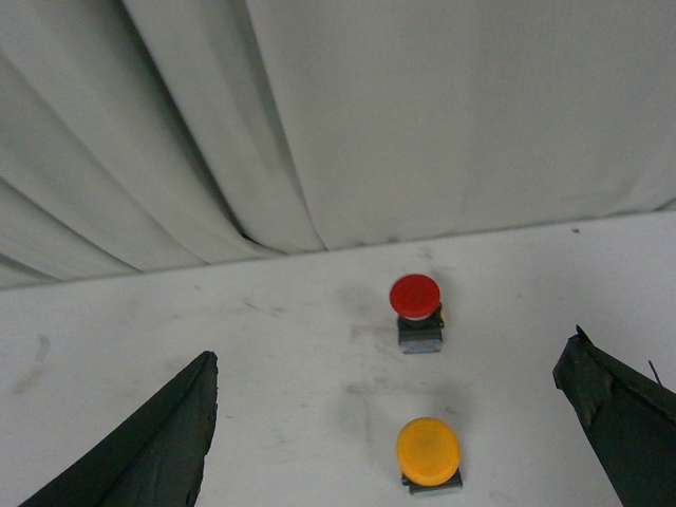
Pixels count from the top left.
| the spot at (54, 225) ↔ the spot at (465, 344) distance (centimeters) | 40.0 |
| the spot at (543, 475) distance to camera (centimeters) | 29.0 |
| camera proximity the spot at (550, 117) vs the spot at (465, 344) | spot at (550, 117) |
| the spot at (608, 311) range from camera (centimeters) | 35.0 |
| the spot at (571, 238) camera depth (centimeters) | 39.8 |
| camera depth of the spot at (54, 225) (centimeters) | 40.3 |
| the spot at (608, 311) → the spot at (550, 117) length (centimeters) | 17.3 |
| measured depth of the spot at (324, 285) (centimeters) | 42.8 |
